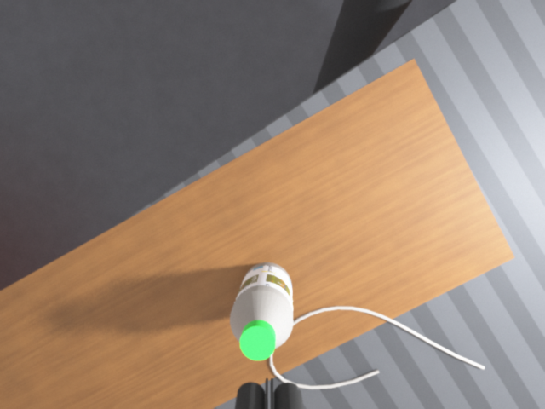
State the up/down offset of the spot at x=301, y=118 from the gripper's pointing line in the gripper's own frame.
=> Up 0.126 m.
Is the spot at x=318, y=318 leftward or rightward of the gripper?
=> Right.
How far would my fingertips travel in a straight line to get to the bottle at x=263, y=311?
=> 0.218 m.
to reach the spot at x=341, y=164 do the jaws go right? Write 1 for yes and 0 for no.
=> 1
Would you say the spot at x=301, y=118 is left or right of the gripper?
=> Right.
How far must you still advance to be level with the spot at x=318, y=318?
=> 0.328 m.
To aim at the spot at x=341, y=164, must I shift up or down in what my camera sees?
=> Up.
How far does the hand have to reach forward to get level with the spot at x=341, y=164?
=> 0.330 m.
